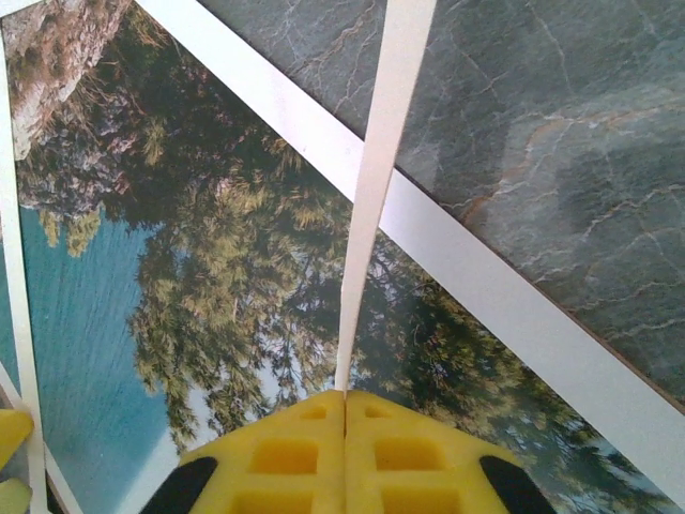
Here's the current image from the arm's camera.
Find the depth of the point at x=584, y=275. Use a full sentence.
The depth of the point at x=584, y=275 is 0.100 meters.
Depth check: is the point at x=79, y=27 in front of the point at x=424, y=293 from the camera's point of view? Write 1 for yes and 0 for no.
0
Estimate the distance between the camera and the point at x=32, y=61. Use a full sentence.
Looking through the camera, the point at x=32, y=61 is about 0.219 meters away.
